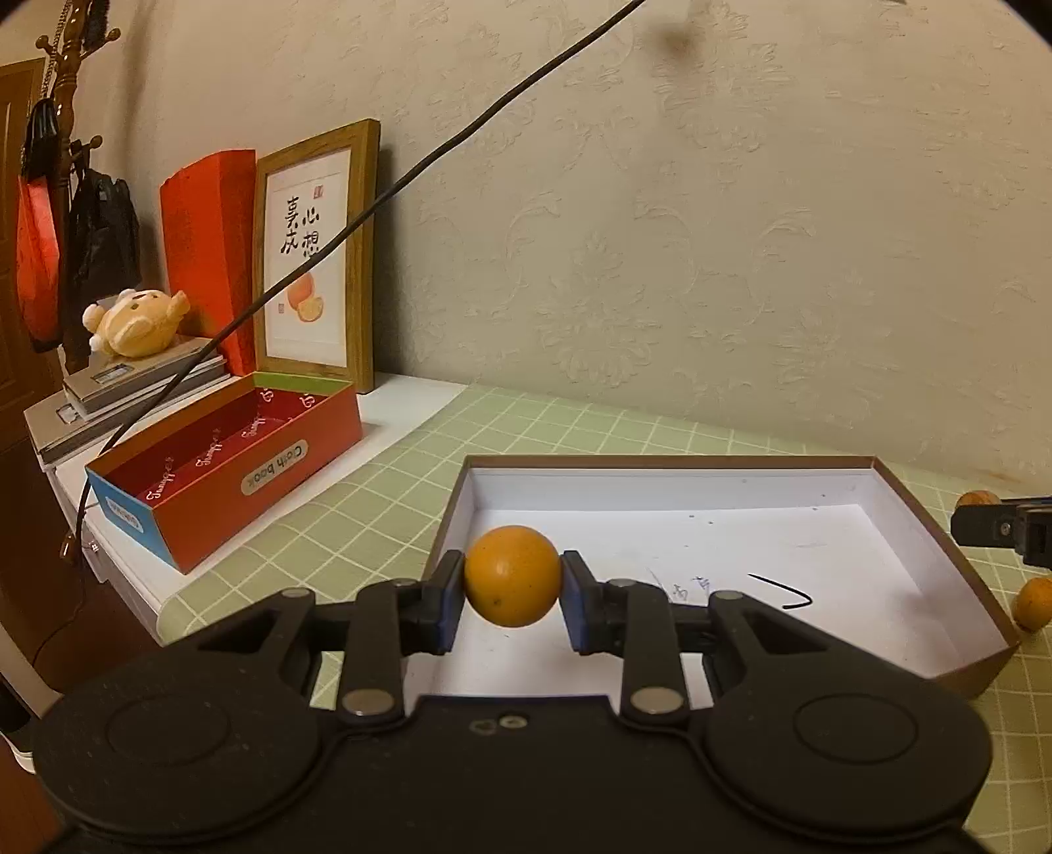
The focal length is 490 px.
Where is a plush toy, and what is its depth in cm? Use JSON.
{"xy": [140, 324], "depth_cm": 58.8}
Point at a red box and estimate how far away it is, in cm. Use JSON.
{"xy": [224, 485], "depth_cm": 32.4}
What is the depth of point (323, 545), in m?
0.33
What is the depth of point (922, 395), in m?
0.37
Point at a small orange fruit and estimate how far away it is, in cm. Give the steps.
Location: (513, 573)
Edge pixels: (512, 525), (512, 627)
Size in pixels = 627 - 525 = 102 px
Physical size ≈ 3.0 cm
Depth = focal length × physical size / size in pixels = 490 × 3.0 / 102 = 14.4 cm
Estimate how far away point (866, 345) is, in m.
0.39
